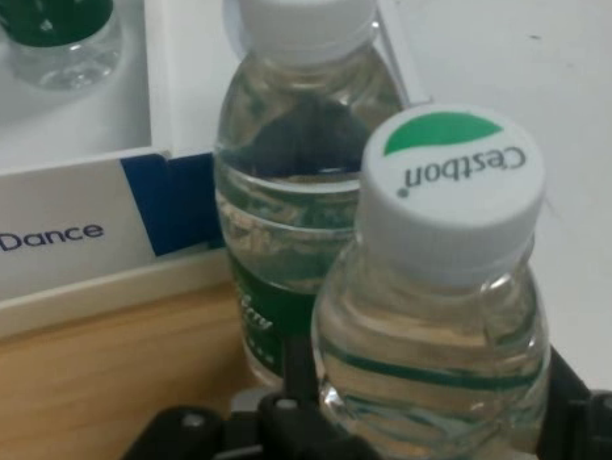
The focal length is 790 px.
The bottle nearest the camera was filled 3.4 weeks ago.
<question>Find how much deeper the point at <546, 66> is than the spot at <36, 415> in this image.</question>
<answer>Subtracting the depth of the spot at <36, 415> from that of the point at <546, 66> gives 10.2 centimeters.</answer>
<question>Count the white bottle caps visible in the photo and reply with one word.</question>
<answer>Two</answer>
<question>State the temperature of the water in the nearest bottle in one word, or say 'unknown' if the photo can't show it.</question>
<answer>Unknown</answer>
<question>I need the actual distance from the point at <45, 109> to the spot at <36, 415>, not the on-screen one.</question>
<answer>The actual distance between the point at <45, 109> and the spot at <36, 415> is close to 17.7 centimeters.</answer>
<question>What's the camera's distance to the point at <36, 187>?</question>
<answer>The range from the camera to the point at <36, 187> is 30.4 centimeters.</answer>
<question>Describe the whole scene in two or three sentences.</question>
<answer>Clear plastic bottles with green markings stand near a white and blue box, with a wood-grain surface at the lower left. Black gripper parts show along the bottom edge, around the nearest bottle. The background on the right is a plain pale surface.</answer>
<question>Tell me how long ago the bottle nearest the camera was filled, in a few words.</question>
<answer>3.4 weeks ago</answer>
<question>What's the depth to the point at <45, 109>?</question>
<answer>By my estimate, the point at <45, 109> is 42.4 centimeters from the camera.</answer>
